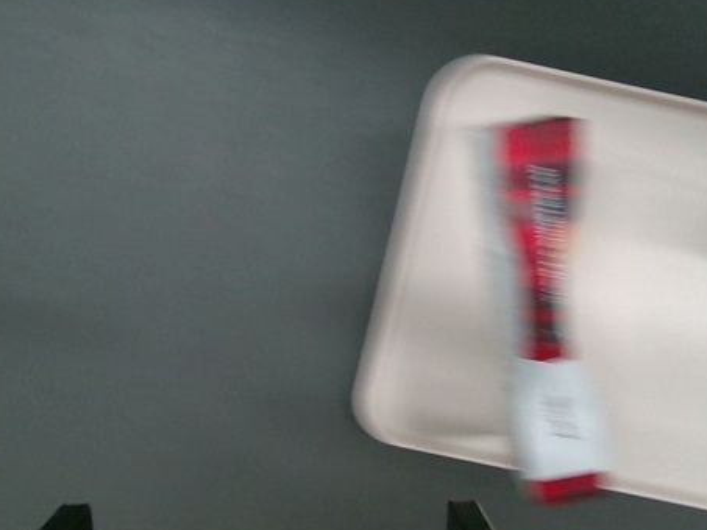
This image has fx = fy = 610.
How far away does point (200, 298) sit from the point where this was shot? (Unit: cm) Maybe 41.8 cm.
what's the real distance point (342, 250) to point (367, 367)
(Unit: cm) roughly 8.5 cm
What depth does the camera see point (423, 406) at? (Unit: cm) 43.0 cm, roughly.
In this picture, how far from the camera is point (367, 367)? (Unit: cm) Roughly 42.7 cm from the viewpoint.
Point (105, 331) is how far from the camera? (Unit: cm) It's about 42.0 cm away.
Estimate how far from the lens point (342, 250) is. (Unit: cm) Estimated at 41.5 cm.
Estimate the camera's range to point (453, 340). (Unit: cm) About 42.3 cm.
